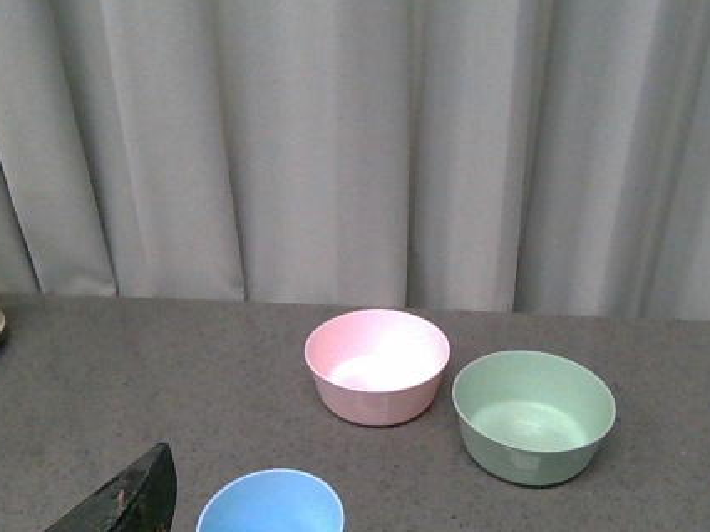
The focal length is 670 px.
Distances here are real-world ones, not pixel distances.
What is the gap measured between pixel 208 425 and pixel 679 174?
510 millimetres

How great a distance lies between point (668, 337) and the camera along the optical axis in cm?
63.9

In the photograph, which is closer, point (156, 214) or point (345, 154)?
point (345, 154)

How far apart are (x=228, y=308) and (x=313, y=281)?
0.305 ft

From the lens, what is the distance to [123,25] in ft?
1.89

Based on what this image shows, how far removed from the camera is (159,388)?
581 mm

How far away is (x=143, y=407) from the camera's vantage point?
559 mm

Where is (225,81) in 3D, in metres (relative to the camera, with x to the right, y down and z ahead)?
(-0.119, -0.170, 0.633)

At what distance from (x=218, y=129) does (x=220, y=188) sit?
57mm

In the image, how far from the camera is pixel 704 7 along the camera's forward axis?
0.58 metres

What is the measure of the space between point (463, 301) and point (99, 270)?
39.0cm

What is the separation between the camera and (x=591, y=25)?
59.3 cm

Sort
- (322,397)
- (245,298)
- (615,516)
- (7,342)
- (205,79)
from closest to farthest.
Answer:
(615,516) < (322,397) < (205,79) < (7,342) < (245,298)

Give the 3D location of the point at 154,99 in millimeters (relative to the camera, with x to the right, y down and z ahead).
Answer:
(-178, -147, 610)

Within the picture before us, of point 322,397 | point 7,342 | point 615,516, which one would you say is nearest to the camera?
point 615,516

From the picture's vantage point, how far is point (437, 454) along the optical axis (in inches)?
19.57

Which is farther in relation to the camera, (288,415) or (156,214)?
(156,214)

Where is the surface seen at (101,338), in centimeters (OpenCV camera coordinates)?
(-24.7, 7.2, 65.6)

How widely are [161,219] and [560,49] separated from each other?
41.2 cm

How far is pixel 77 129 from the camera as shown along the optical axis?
26.04 inches

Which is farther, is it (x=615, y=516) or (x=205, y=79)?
(x=205, y=79)

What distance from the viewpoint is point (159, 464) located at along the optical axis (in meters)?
0.09

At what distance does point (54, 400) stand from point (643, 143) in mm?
572
